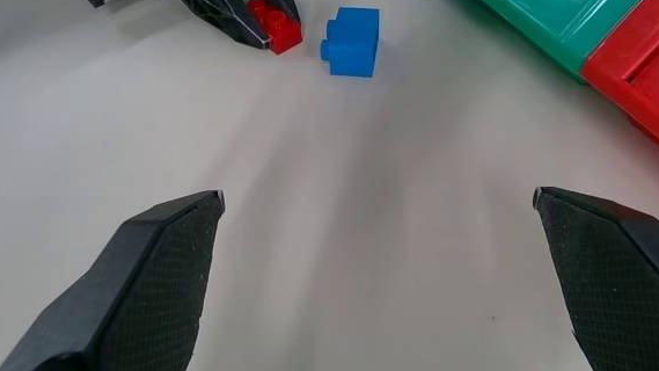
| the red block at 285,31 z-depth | 22.1 centimeters |
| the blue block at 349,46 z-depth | 20.1 centimeters |
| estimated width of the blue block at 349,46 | 2.3 centimeters |
